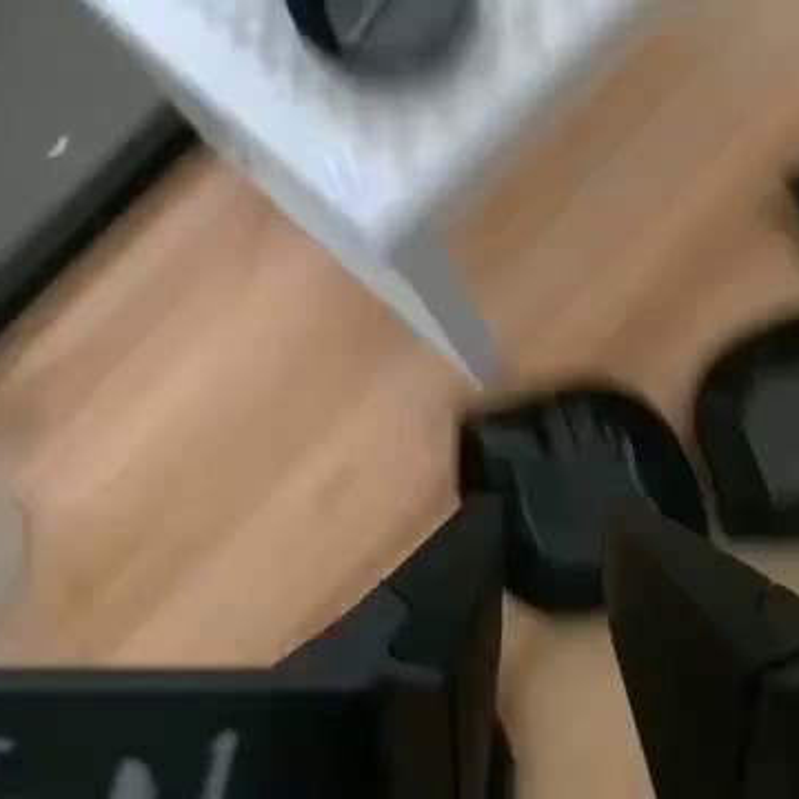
distance from camera to the lobed plate located at <578, 482>? Answer in a sentence.
Its depth is about 26.7 centimetres.
How far is the lobed plate located at <578, 482> displaced sideways from the gripper fingers? Reply in plain English.
2.2 centimetres to the right to line up with the lobed plate located at <578, 482>.
